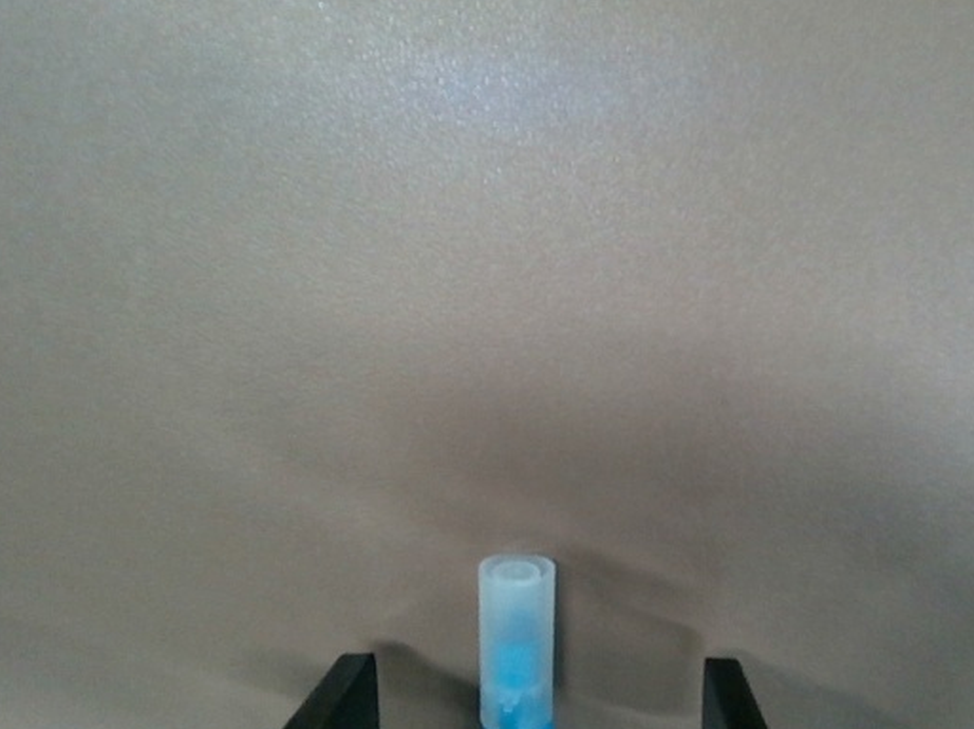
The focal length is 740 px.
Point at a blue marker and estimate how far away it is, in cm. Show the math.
Location: (517, 581)
Endpoints: (481, 714), (551, 714)
Size in the image = 551 − 481 = 70 px
Physical size ≈ 1.5 cm
Depth = focal length × physical size ÷ size in the image = 740 × 1.5 ÷ 70 = 15.9 cm
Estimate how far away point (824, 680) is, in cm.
15.9
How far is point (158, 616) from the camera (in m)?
0.16
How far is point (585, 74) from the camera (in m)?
0.13
